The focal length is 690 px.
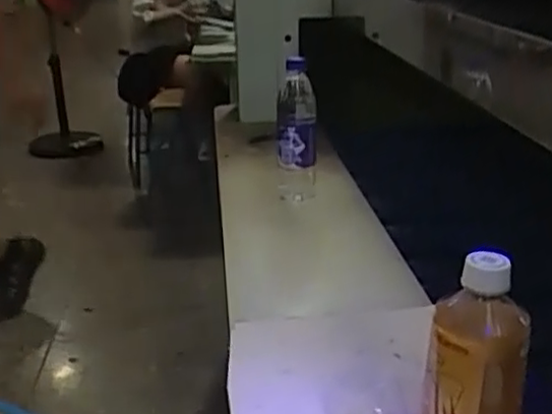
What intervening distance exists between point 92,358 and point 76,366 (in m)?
0.049

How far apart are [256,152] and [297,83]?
31.8cm

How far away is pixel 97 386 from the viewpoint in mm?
1789

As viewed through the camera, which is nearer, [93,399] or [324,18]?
[324,18]

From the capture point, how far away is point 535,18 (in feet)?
3.696

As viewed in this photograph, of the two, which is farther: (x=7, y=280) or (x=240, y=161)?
(x=7, y=280)

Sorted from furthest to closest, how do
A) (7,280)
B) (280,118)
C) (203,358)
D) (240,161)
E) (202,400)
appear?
(7,280) → (203,358) → (202,400) → (240,161) → (280,118)

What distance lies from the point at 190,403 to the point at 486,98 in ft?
3.355

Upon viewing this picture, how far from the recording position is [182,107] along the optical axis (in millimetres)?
2800

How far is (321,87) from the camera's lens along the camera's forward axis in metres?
1.285

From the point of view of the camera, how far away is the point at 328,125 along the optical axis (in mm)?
1312

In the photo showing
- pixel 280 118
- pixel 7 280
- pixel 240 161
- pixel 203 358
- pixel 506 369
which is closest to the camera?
pixel 506 369

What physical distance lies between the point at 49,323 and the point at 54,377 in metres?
0.280

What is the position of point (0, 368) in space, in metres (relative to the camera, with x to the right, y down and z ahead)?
(-0.760, 0.446, 1.886)

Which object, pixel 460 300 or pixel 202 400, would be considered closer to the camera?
pixel 460 300

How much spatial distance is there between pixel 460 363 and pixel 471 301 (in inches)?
1.74

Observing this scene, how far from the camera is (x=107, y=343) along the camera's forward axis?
1.966 m

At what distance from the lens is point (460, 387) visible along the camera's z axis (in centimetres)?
46.1

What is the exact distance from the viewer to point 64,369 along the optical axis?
6.049ft

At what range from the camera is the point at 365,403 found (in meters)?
0.576

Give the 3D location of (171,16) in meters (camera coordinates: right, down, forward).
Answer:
(-0.407, -0.739, 2.705)

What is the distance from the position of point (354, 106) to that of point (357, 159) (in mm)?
104

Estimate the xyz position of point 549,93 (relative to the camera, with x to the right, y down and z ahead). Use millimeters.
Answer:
(441, -183, 1113)
